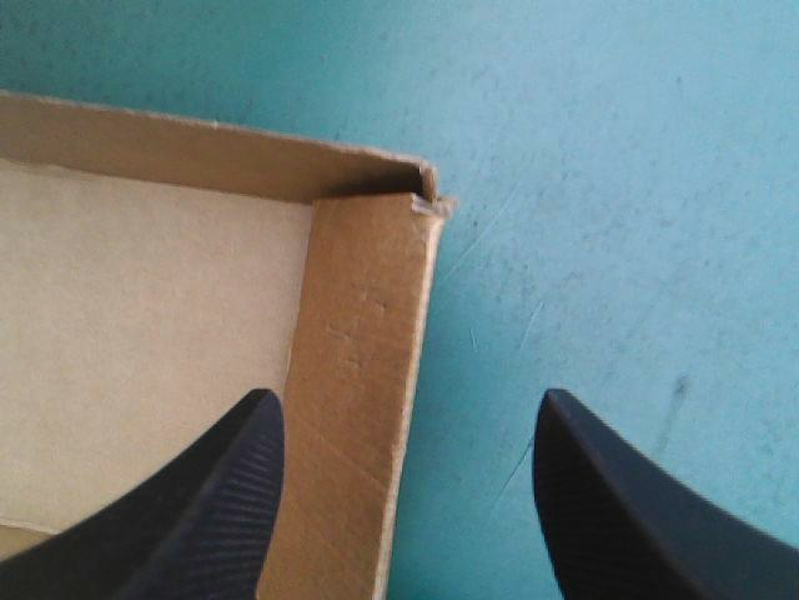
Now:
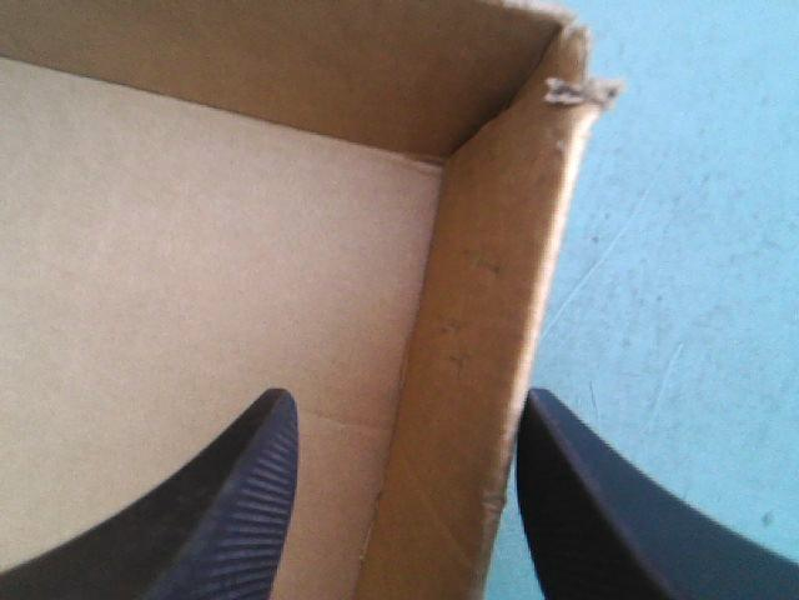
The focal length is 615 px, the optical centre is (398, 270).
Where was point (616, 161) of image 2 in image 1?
[494, 166]
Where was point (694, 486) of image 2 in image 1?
hidden
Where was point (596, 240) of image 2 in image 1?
[475, 224]
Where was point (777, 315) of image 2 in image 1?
[621, 280]
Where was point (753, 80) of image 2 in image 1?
[604, 99]
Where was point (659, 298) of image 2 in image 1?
[526, 267]
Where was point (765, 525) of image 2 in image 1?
hidden
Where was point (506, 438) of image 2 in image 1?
moved
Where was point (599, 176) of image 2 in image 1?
[481, 177]
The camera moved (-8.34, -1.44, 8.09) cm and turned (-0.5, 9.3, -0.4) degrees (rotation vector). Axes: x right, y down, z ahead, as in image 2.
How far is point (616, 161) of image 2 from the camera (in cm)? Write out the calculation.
Same point in image 1: (494, 166)
Lens distortion: small
With the camera's turn undone = (494, 166) rotated by (0.5, -9.3, 0.4) degrees = (394, 162)
Parallax in x = 394 - 616 = -222 px
Pixels from centre = 394 - 398 = -4 px
Depth = (focal length × move right - pixels from centre × move ahead) / parallax = (615 × (-8.34) - (-4) × 8.09) / (-222) = (-5129.1 - (-32.36)) / (-222) = -5096.74 / (-222) = 23.0 cm
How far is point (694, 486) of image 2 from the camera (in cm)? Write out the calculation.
Same point in image 1: hidden, so can't triangulate
Depth by eye ≈ 22.5 cm
